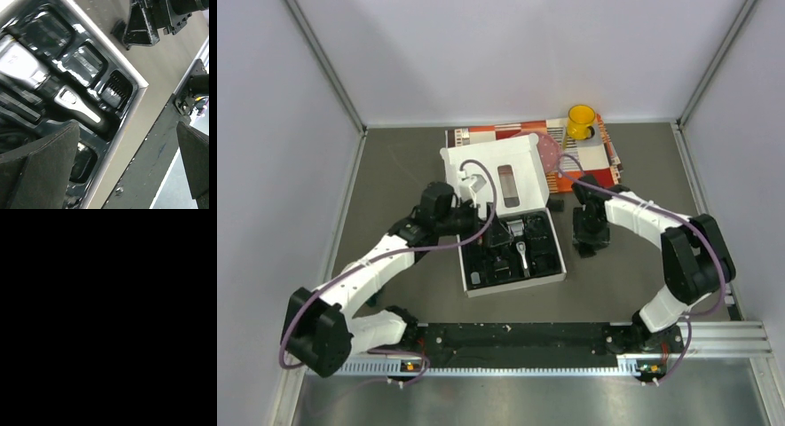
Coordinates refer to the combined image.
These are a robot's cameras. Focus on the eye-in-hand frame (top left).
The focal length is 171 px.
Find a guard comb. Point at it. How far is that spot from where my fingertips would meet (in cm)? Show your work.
Where the fingertips would meet: pixel (127, 126), depth: about 14.9 cm
Guard comb: pixel (115, 87), depth: about 26.9 cm
Ahead = object depth - fingertip depth = 26.9 - 14.9 = 12.0 cm
Right of the fingertips: about -1.8 cm
Down from the fingertips: about -4.7 cm
Distance = sqrt(ahead^2 + right^2 + down^2) = sqrt(12.0^2 + (-1.8)^2 + (-4.7)^2) = 13.0 cm
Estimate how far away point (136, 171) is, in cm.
36.2
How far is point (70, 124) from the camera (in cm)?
13.5
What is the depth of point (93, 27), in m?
0.232
